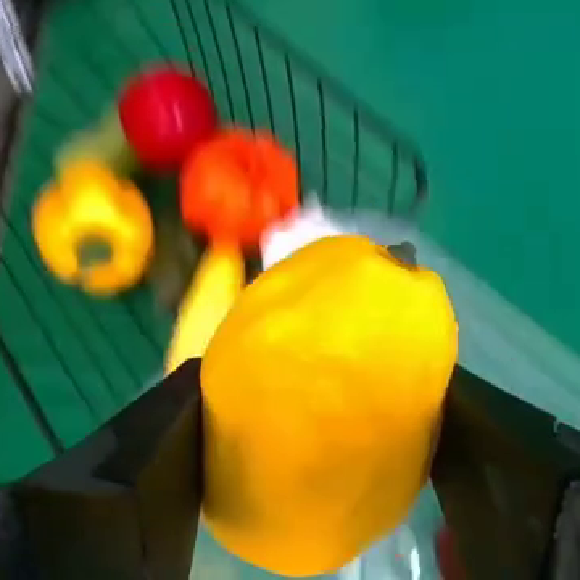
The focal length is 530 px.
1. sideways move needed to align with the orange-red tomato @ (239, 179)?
Left 3.3 cm
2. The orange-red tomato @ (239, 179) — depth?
About 34.4 cm
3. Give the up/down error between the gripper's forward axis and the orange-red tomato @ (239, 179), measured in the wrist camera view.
Up 0.4 cm
